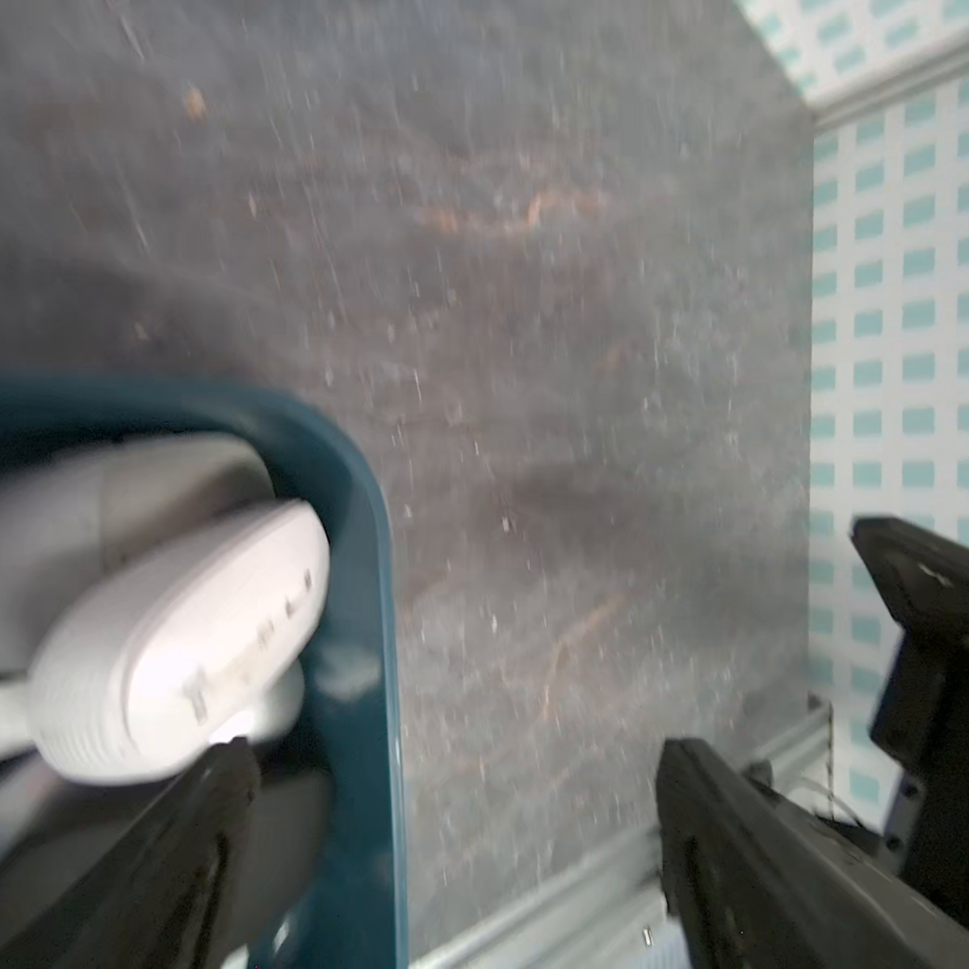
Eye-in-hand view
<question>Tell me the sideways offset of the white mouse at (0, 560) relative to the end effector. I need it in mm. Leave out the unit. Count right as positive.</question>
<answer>-125</answer>
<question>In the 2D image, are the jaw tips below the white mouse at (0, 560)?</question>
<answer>yes</answer>
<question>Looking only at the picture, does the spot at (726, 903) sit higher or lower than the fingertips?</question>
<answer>lower</answer>
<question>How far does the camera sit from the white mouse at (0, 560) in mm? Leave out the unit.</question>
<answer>151</answer>
